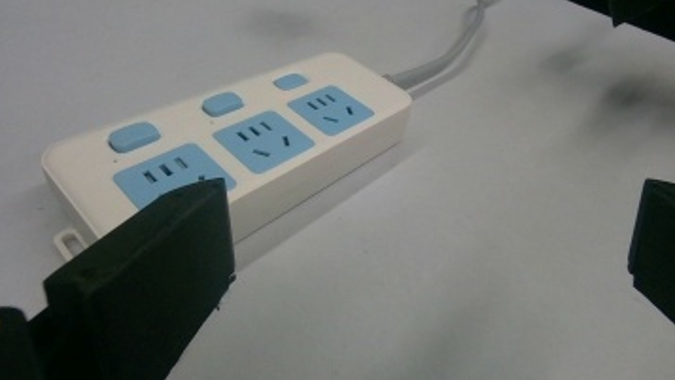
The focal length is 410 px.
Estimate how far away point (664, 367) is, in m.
0.175
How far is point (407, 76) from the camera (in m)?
0.289
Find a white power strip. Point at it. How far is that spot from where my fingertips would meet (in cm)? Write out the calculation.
Where the fingertips would meet: pixel (428, 191), depth ≈ 11.4 cm
White power strip: pixel (280, 131), depth ≈ 19.5 cm
Forward = object depth - fingertip depth = 19.5 - 11.4 = 8.1 cm
Right of the fingertips ≈ -6.3 cm
Down from the fingertips ≈ -2.3 cm
Straight-line distance = sqrt(forward^2 + right^2 + down^2) = sqrt(8.1^2 + (-6.3)^2 + (-2.3)^2) = 10.5 cm
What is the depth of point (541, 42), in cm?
41.8
